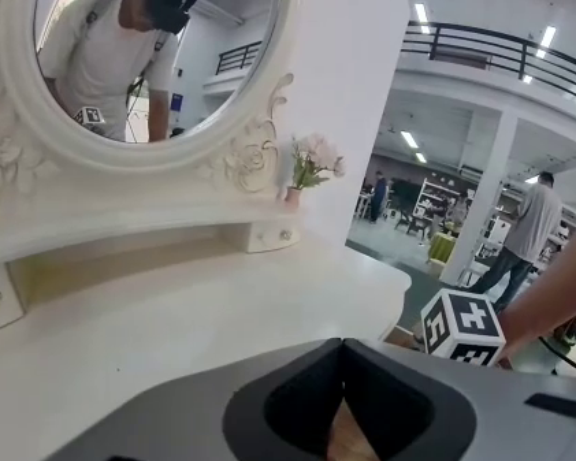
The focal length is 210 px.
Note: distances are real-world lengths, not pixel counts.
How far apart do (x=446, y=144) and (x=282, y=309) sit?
468.1cm

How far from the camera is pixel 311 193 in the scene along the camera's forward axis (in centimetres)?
72.6

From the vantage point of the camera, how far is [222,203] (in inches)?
17.60

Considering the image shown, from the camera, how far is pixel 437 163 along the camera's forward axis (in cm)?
346.2

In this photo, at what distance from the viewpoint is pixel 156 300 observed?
276 mm

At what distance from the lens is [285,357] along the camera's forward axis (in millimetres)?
85

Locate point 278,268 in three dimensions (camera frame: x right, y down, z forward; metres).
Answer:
(-0.021, 0.077, 0.423)

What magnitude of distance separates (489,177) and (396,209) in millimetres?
2406

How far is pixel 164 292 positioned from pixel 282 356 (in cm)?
27.9

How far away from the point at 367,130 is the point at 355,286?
821mm

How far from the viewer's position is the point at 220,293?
0.32 metres

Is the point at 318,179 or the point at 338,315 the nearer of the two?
the point at 338,315

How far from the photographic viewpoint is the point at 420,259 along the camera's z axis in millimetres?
2994

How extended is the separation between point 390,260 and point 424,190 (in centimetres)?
208.6

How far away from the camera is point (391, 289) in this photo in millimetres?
415

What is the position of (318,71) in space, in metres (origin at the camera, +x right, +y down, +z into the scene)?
(0.062, -0.453, 0.510)

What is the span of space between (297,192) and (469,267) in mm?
2906

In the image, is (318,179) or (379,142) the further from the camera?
(379,142)

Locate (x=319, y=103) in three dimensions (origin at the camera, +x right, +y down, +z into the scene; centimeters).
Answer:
(7.8, -38.7, 57.3)

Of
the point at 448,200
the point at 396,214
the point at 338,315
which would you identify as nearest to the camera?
the point at 338,315

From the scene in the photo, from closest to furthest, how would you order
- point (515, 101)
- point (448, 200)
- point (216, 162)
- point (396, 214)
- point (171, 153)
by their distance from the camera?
point (171, 153) → point (216, 162) → point (515, 101) → point (448, 200) → point (396, 214)

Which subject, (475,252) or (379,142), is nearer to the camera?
(475,252)

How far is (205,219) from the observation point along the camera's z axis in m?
0.35
